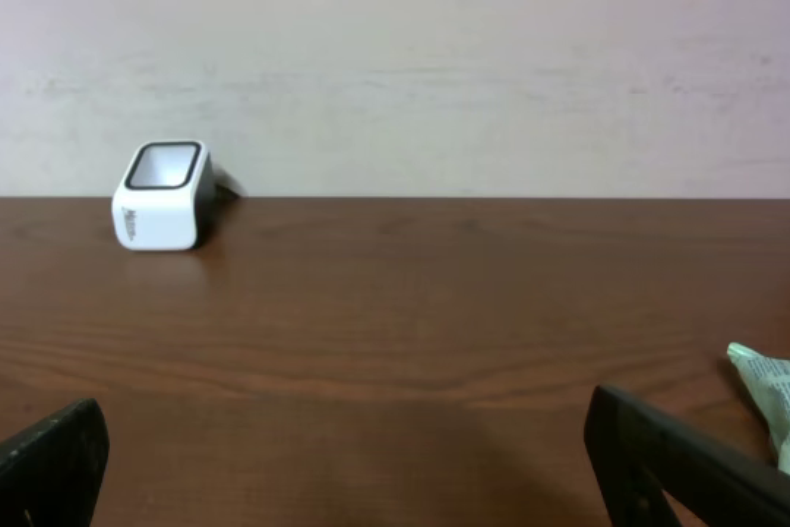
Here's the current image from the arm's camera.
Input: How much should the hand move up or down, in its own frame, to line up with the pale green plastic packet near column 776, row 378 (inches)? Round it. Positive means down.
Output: 5
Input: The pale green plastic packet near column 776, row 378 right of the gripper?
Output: yes
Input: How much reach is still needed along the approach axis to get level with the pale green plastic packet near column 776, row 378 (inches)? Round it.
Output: 6
